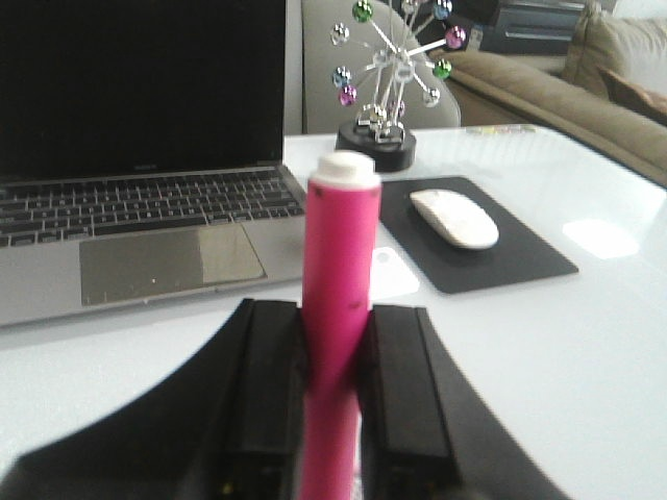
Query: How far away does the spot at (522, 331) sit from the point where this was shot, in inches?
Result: 16.6 in
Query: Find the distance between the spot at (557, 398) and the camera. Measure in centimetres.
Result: 36.7 cm
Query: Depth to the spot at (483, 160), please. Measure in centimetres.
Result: 71.8 cm
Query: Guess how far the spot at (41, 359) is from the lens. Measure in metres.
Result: 0.335 m
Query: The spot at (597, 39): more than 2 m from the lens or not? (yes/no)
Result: no
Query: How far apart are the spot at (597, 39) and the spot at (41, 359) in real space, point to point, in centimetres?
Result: 166.0 cm
